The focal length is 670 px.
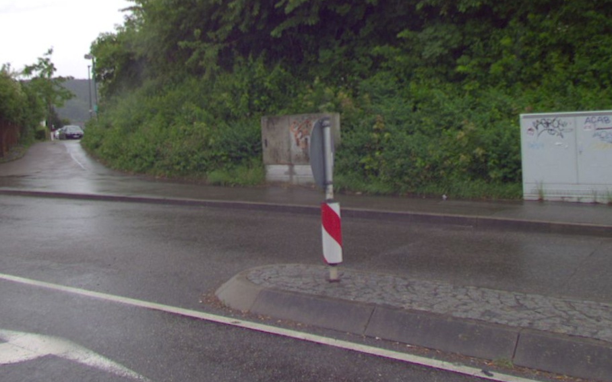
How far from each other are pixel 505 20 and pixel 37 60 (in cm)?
3622

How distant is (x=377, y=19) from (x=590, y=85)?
4969 millimetres

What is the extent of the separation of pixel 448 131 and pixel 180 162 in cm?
666

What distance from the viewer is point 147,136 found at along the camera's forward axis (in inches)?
741

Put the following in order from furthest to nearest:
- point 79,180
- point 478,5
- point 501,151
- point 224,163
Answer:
point 79,180
point 224,163
point 478,5
point 501,151

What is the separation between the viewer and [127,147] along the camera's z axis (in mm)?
19458

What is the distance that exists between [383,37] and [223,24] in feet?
14.5

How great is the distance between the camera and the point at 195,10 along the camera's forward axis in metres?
18.8

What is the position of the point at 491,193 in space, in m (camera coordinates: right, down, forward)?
(3.40, 0.02, 13.05)

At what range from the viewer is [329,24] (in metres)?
17.9

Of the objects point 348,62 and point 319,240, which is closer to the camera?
point 319,240

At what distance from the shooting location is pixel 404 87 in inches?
662

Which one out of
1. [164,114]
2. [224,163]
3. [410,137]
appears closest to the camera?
[410,137]

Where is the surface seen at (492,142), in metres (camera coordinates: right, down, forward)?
(3.48, -0.92, 13.19)

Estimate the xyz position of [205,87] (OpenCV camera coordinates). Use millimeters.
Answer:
(-3092, -3099, 20408)

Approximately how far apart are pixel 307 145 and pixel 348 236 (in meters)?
2.12

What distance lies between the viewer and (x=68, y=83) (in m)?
45.7

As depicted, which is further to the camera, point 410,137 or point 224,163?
point 224,163

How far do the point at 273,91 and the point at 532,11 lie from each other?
6.22 metres

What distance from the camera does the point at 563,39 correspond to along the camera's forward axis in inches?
603

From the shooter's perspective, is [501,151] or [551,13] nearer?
[501,151]

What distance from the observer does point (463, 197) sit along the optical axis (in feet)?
43.4

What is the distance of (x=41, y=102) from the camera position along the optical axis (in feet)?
143
